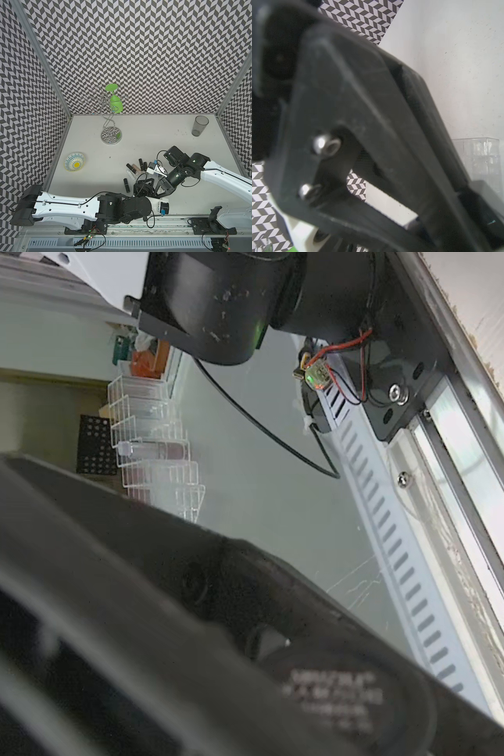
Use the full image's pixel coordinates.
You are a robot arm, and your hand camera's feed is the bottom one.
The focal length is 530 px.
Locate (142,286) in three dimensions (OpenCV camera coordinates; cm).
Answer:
(-5.7, -10.8, 31.5)

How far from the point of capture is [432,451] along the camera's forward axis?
1.049 feet

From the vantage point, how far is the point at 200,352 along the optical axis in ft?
1.074

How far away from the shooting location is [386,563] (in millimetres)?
349

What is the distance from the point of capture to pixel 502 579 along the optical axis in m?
0.271

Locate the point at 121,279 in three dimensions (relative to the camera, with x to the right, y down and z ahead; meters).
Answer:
(-0.069, -0.110, 0.314)

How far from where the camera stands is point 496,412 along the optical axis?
280 millimetres

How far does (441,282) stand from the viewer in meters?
0.319

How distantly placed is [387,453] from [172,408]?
1.442ft

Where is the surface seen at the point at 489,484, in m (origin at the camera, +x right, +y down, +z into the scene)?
(0.132, -0.009, 0.283)

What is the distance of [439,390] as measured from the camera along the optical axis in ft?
1.037

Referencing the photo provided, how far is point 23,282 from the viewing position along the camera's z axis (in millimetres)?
586

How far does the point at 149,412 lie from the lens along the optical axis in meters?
0.738

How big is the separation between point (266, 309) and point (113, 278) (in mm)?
85
